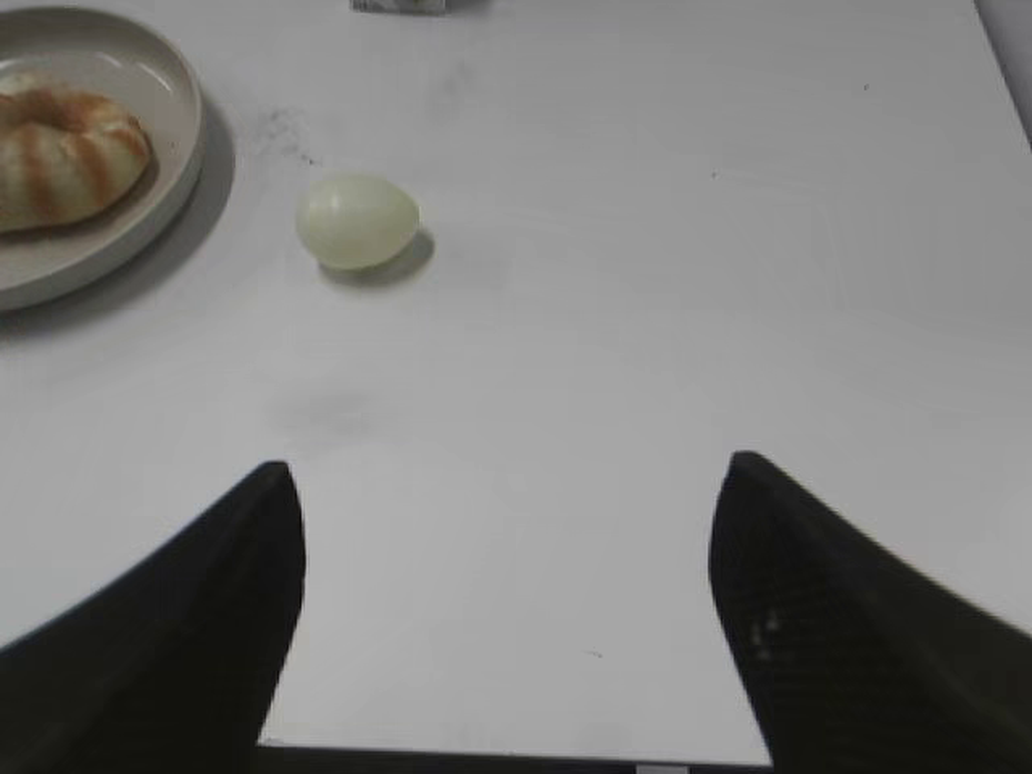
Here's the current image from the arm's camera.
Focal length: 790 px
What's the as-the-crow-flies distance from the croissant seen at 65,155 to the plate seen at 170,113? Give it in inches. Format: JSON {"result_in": 3.2}
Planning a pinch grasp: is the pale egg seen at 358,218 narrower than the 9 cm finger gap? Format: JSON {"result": true}
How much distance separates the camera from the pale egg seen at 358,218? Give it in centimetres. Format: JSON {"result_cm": 37.8}
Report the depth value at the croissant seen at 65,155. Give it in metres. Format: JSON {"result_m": 0.395}
